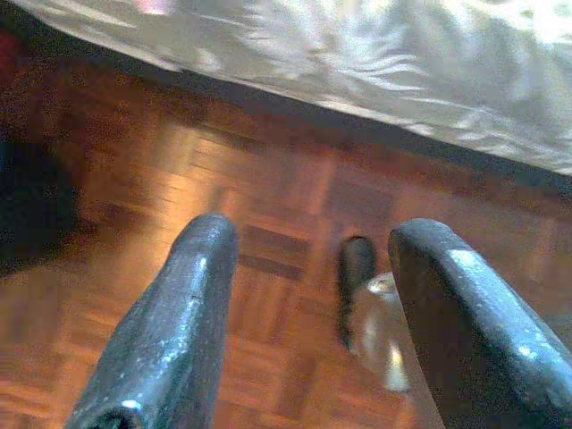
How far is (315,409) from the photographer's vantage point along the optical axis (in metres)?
0.68

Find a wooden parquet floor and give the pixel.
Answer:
[135, 178]

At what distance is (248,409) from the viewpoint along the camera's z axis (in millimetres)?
671

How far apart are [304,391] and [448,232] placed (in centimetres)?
67.4

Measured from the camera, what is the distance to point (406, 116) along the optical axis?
43.7 centimetres

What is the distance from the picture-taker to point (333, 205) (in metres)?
0.67

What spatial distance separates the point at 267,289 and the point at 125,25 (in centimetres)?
46.5

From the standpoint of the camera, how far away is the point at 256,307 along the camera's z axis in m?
0.67

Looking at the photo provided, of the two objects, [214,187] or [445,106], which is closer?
[445,106]

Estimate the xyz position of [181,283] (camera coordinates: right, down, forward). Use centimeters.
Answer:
(-1.9, 1.3, 6.5)

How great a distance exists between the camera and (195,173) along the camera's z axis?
2.181 ft

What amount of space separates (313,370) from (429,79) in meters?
0.54

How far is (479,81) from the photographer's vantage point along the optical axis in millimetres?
337

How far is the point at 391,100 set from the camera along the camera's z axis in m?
0.41

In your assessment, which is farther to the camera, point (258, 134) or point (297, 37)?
point (258, 134)

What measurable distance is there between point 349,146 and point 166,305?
64.1cm

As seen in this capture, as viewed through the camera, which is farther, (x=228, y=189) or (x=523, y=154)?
(x=228, y=189)

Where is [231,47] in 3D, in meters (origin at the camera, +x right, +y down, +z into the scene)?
(-0.059, -0.174, 0.377)
